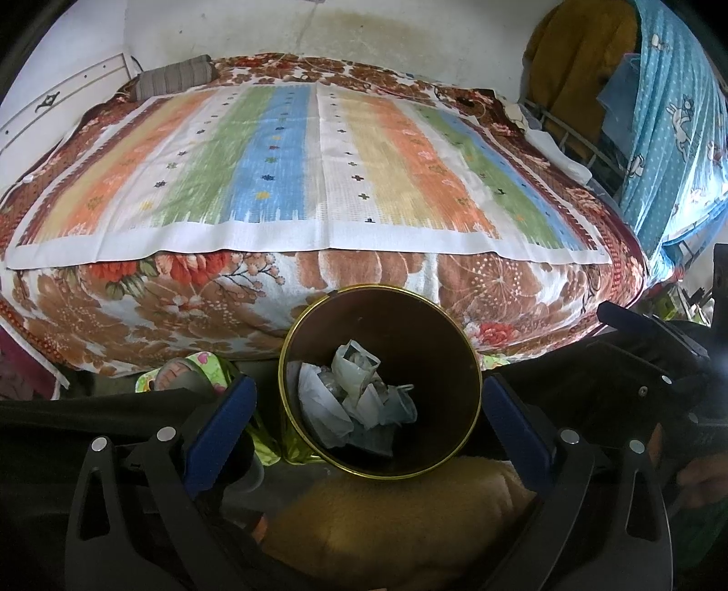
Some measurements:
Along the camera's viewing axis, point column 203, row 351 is 51cm out.
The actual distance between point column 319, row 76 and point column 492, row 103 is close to 85cm.
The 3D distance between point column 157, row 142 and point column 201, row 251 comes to 42cm.
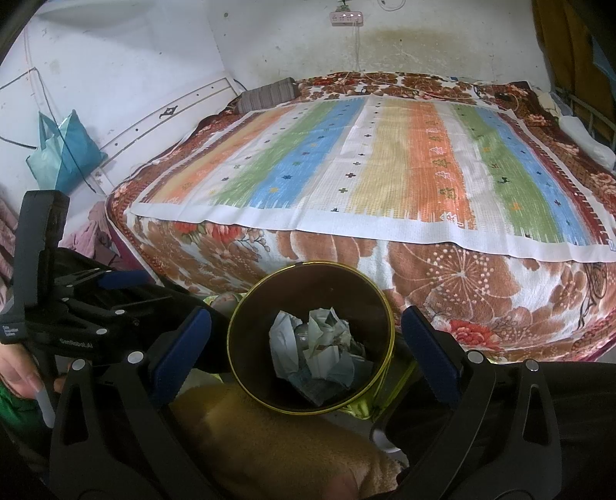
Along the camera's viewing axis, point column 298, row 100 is 111cm out.
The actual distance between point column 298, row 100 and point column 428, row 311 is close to 119cm.
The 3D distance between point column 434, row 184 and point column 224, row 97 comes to 158cm.
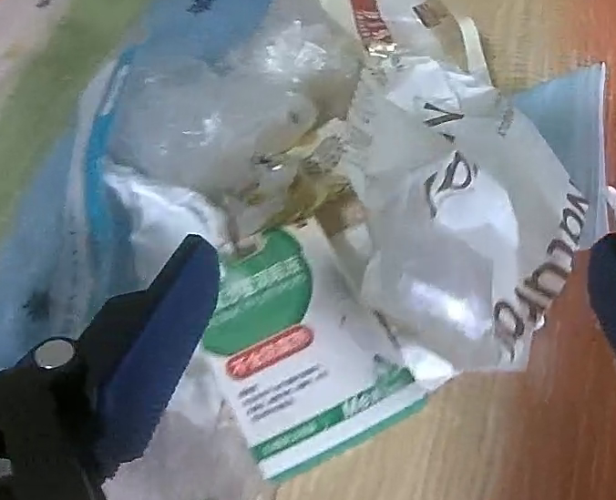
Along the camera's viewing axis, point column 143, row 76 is 25cm out.
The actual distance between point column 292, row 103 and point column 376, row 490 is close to 17cm.
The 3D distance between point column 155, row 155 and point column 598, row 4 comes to 26cm.
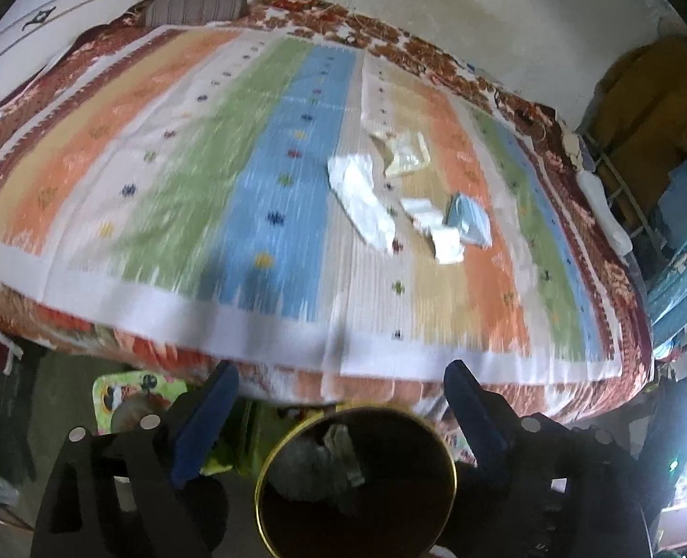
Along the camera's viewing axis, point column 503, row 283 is 39cm out.
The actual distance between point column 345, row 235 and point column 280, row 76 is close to 42cm.
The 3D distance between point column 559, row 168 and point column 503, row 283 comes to 87cm.
